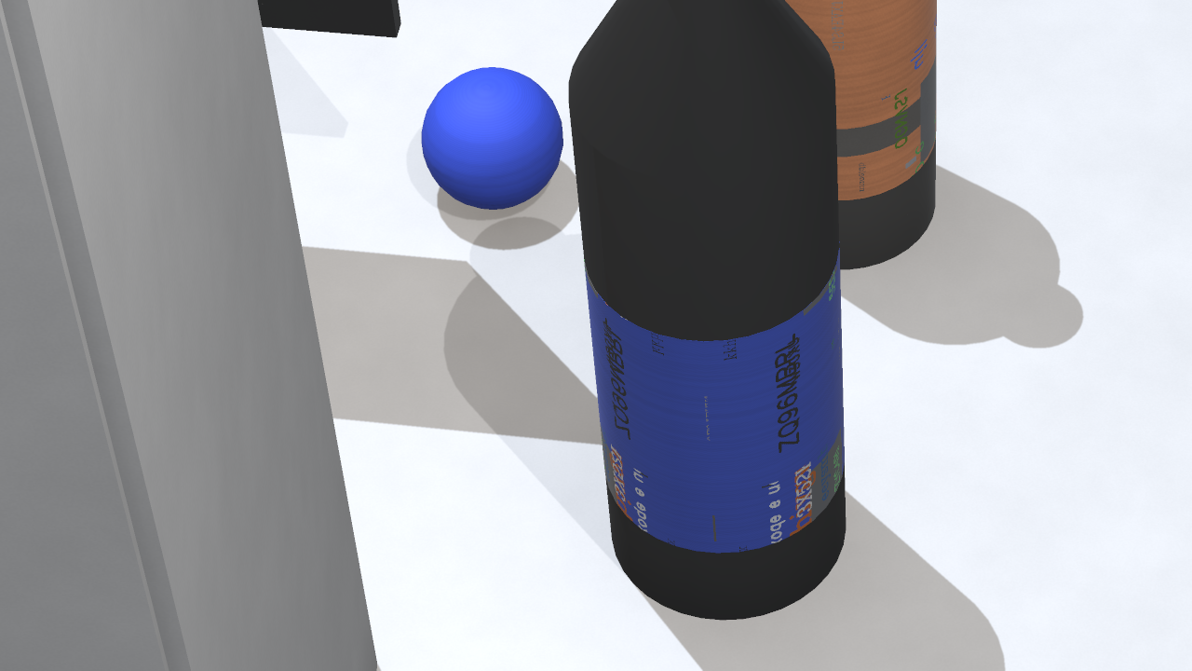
the ball at [492, 138] distance from viewpoint - 4.9 feet
the spot at pixel [287, 549] distance from viewpoint - 3.8 feet
the spot at pixel [395, 278] distance from viewpoint - 4.9 feet
the spot at pixel [293, 258] distance from viewpoint - 3.9 feet
